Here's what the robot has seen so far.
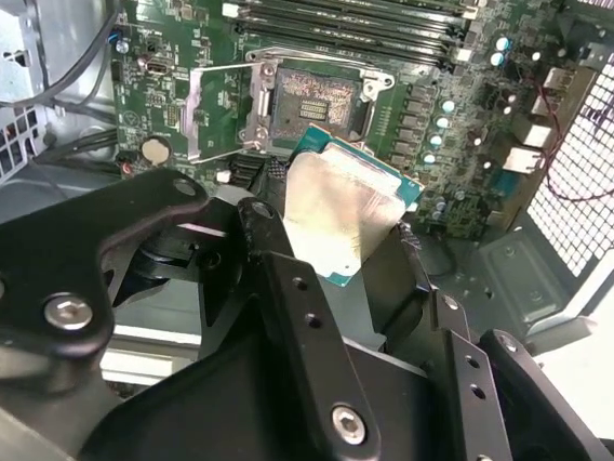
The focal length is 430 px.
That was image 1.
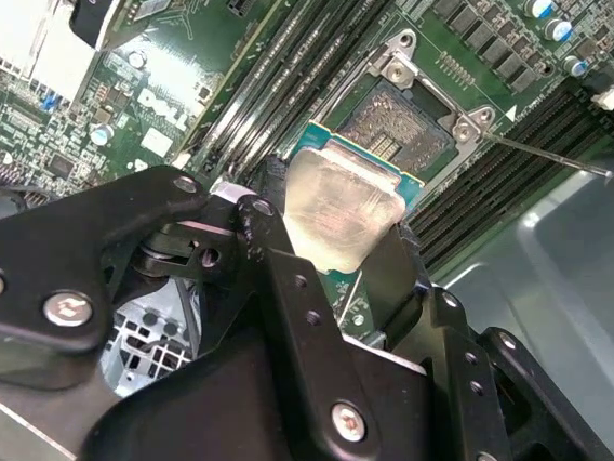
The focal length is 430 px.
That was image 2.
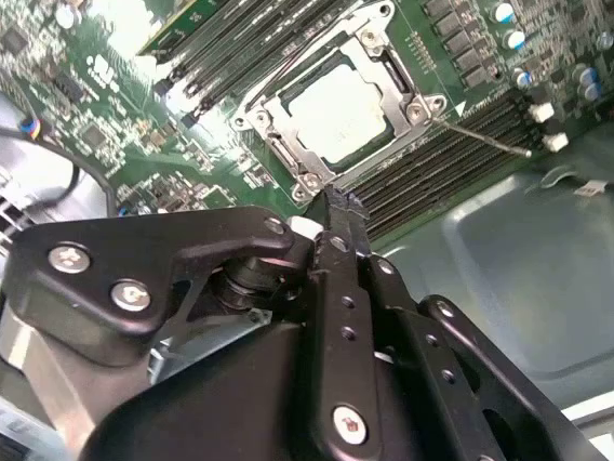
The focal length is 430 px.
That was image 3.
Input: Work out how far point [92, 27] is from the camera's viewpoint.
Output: 8.5 in
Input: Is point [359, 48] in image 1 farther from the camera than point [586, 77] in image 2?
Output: yes
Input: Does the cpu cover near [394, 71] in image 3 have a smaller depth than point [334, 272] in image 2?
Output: yes
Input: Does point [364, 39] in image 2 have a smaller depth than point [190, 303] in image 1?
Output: yes
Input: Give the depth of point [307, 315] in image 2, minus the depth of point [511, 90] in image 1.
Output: -8.6 in
